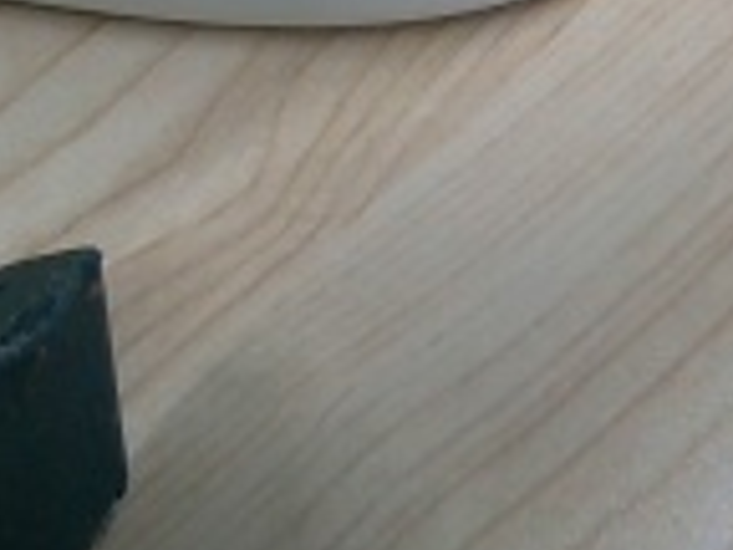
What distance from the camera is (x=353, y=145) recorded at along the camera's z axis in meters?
0.120

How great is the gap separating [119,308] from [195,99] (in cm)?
2.6

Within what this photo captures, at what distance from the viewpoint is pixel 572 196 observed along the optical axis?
0.115 m

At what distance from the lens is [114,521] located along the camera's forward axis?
0.335 feet

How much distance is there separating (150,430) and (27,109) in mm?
41

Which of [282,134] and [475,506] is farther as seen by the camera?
[282,134]

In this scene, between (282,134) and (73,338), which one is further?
(282,134)

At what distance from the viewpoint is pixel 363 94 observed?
123 mm

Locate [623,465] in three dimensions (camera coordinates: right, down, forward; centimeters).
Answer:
(2.4, 1.8, 10.1)

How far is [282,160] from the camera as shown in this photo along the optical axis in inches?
4.70

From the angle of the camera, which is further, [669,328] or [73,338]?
[669,328]

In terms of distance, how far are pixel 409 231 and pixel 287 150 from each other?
0.054ft

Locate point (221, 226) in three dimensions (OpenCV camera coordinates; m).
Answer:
(-0.015, -0.005, 0.116)

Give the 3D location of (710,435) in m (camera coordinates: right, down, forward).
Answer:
(0.033, 0.015, 0.102)

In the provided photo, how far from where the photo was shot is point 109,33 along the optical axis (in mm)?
129

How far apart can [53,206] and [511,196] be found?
0.047 meters

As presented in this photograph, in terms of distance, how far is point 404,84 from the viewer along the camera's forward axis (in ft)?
0.403

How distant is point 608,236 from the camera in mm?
112

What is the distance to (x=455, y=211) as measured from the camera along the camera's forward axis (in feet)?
0.378
